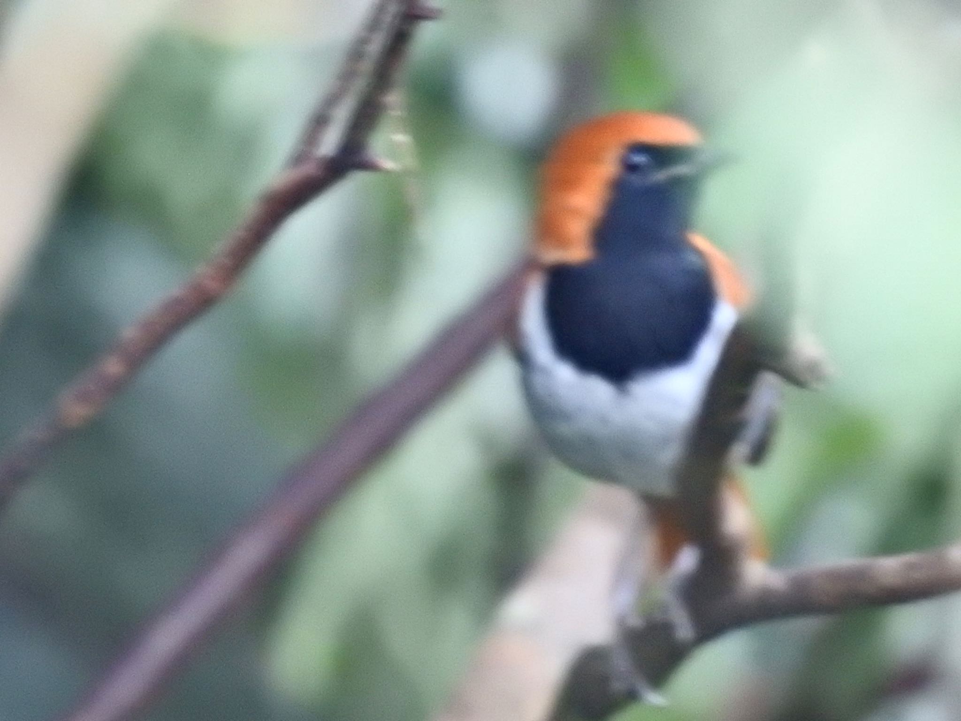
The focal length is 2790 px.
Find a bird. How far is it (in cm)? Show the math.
Location: (630, 327)
Opposite edges: (616, 115), (659, 697)
Size in pixels = √((659 - 616)² + (697 - 115)²) = 584 px
True size ≈ 11.5 cm
Distance from the camera = focal length × true size / size in pixels = 2790 × 11.5 / 584 = 54.9 cm
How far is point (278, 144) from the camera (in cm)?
65.0
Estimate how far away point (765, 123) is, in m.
0.38
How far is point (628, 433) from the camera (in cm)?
53.7
